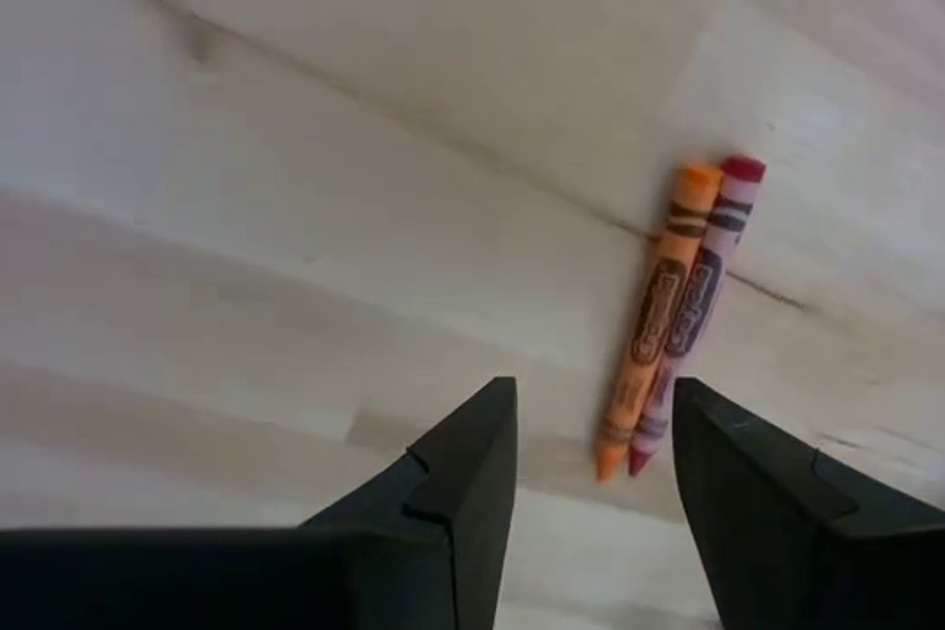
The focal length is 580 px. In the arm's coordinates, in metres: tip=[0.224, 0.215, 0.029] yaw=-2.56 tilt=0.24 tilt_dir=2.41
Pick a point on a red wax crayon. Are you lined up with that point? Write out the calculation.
Red wax crayon: at (704, 289)
Spot straight below the gripper: (587, 305)
Offset right in the image: about 0.027 m
Offset up in the image: about 0.008 m
Image right, in the arm's axes = (cos(yaw), sin(yaw)) = (cos(-2.56), sin(-2.56)) = (-0.836, -0.549)
Image up, in the arm's axes = (-sin(yaw), cos(yaw)) = (0.549, -0.836)
Move = offset right * image right + offset up * image up = 0.027 * (-0.836, -0.549) + 0.008 * (0.549, -0.836) = (-0.018, -0.022) m
Goal = tip + move = (0.224, 0.215) + (-0.018, -0.022) = (0.206, 0.193) m
Length of the move = sqrt((-0.018)^2 + (-0.022)^2) = 0.028 m
Lined up (within 0.02 m)? 0.028 >= 0.02, so no
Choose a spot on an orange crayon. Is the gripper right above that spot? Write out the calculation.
Orange crayon: at (650, 335)
Spot straight below the gripper: (587, 305)
Offset right in the image: about 0.015 m
Offset up in the image: about -0.005 m
Image right, in the arm's axes = (cos(yaw), sin(yaw)) = (cos(-2.56), sin(-2.56)) = (-0.836, -0.549)
Image up, in the arm's axes = (-sin(yaw), cos(yaw)) = (0.549, -0.836)
Move = offset right * image right + offset up * image up = 0.015 * (-0.836, -0.549) + (-0.005) * (0.549, -0.836) = (-0.015, -0.004) m
Goal = tip + move = (0.224, 0.215) + (-0.015, -0.004) = (0.209, 0.211) m
Length of the move = sqrt((-0.015)^2 + (-0.004)^2) = 0.016 m
Lined up (within 0.02 m)? 0.016 < 0.02, so yes
